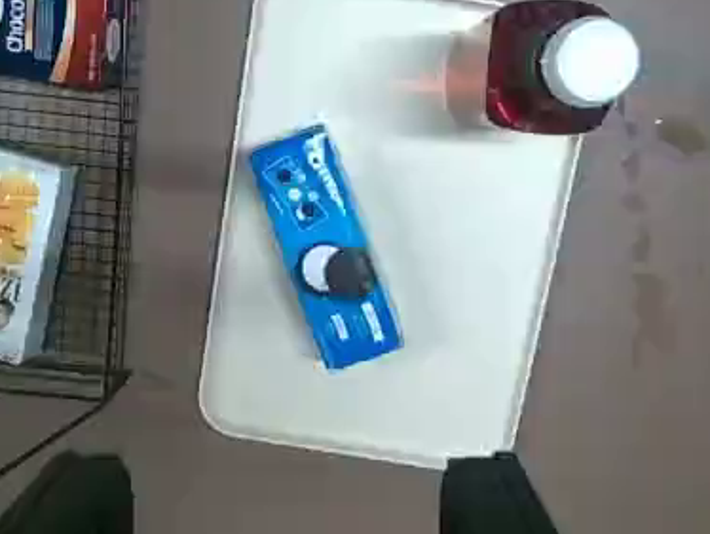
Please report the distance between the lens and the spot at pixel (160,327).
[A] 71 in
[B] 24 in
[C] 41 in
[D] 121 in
B
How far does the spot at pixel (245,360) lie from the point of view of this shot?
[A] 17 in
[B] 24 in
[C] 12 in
B
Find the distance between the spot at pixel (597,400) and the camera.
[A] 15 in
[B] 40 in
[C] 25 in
C
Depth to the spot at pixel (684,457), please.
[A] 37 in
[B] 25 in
B
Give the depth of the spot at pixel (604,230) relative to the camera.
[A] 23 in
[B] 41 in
A
